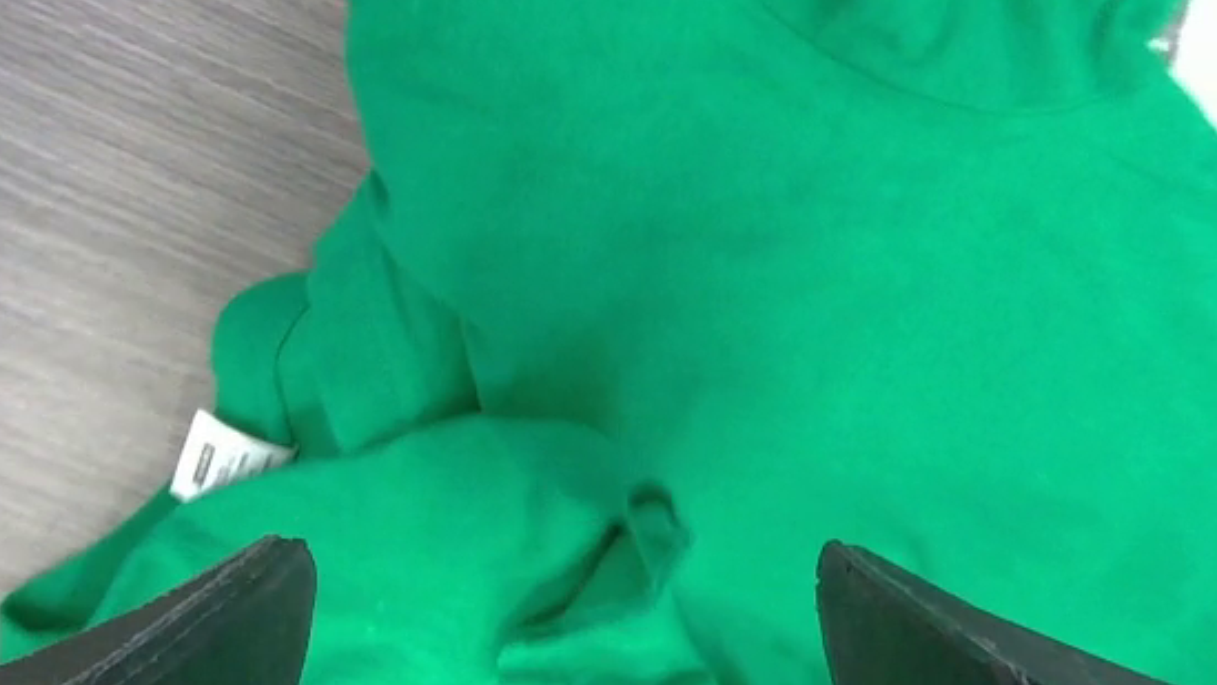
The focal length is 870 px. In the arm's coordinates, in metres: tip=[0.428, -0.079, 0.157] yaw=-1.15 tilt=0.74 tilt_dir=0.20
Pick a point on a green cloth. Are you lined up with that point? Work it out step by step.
Green cloth: at (768, 238)
Spot straight below the gripper: (502, 471)
Error right in the image ≈ 0.061 m
Error up in the image ≈ 0.060 m
Image right, in the arm's axes = (cos(yaw), sin(yaw)) = (cos(-1.15), sin(-1.15)) = (0.408, -0.913)
Image up, in the arm's axes = (-sin(yaw), cos(yaw)) = (0.913, 0.408)
Move = error right × image right + error up × image up = 0.061 × (0.408, -0.913) + 0.060 × (0.913, 0.408) = (0.080, -0.031) m
Goal = tip + move = (0.428, -0.079) + (0.080, -0.031) = (0.508, -0.110) m
Length of the move = √(0.080² + (-0.031)²) = 0.086 m
Lined up (within 0.02 m)? 0.086 ≥ 0.02, so no
